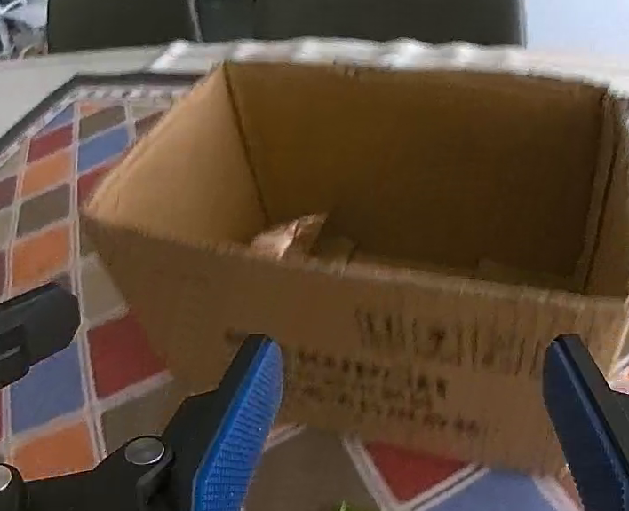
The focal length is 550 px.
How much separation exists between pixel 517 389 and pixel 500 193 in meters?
0.14

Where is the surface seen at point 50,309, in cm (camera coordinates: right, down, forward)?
(-7.0, 1.5, 13.2)

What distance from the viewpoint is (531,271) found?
1.076 feet

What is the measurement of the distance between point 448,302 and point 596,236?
140 mm

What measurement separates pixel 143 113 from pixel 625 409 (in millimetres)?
626

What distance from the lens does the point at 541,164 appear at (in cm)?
27.3

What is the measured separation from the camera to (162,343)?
28.5 centimetres

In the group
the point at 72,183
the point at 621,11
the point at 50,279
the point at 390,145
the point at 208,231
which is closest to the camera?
the point at 390,145

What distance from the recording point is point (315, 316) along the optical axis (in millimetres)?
202

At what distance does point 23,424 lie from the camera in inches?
13.14

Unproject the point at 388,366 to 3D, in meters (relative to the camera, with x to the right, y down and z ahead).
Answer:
(0.028, 0.044, 0.210)

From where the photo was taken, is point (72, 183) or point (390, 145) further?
point (72, 183)

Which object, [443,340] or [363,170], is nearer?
[443,340]

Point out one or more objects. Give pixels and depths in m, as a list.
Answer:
- cardboard box [370, 243]: 0.369 m

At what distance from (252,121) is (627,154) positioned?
22.3 cm

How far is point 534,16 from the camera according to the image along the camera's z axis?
3.908ft

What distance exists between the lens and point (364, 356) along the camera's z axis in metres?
0.21

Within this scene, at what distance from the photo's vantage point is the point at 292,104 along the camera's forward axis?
0.31m
